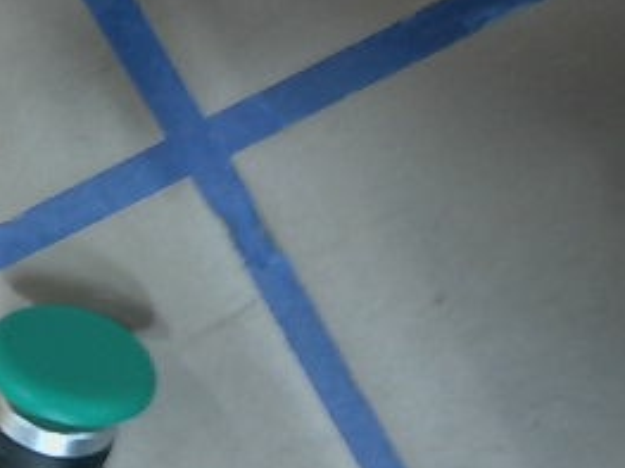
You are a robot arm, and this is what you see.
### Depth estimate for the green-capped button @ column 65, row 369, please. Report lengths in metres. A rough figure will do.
0.24 meters.

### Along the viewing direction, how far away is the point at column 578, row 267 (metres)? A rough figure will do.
0.25 meters.

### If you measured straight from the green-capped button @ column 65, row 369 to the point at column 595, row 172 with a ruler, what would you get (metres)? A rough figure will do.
0.12 meters.

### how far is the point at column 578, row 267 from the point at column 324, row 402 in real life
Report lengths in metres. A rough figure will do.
0.07 meters.

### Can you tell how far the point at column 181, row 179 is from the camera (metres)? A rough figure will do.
0.24 meters.

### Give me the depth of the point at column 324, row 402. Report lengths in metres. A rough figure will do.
0.26 meters.

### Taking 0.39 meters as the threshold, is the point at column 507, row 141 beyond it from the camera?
No.

